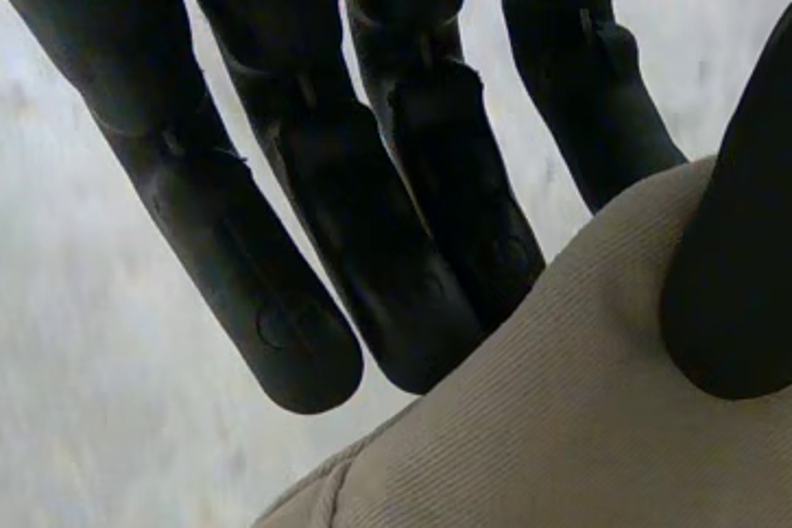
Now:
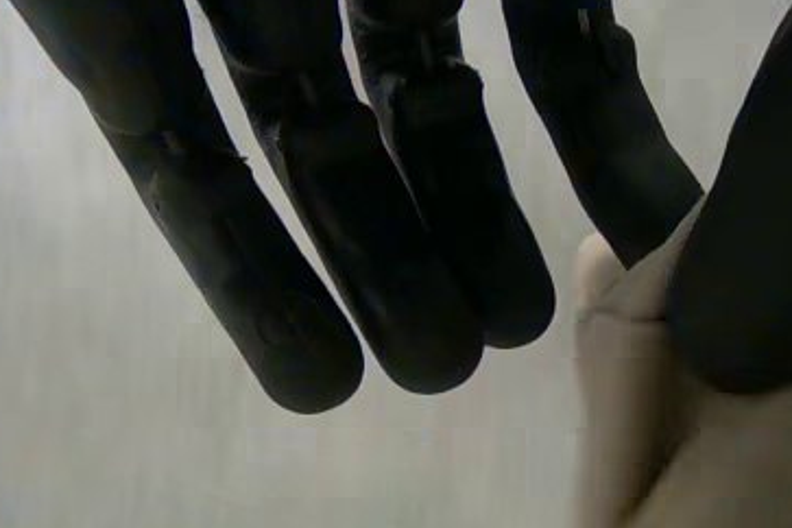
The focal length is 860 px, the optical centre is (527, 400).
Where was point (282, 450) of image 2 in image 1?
[176, 521]
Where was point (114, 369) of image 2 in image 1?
[52, 407]
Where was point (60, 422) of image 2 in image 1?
out of view
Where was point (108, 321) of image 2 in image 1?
[61, 363]
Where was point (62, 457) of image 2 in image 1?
out of view
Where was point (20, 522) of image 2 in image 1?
out of view
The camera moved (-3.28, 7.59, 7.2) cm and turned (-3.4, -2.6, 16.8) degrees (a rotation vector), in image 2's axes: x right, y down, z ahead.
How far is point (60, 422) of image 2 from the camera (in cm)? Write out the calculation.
Same point in image 1: out of view, so can't triangulate
Estimated depth ≈ 48.7 cm
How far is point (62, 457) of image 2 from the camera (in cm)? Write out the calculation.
Same point in image 1: out of view, so can't triangulate
Estimated depth ≈ 48.3 cm
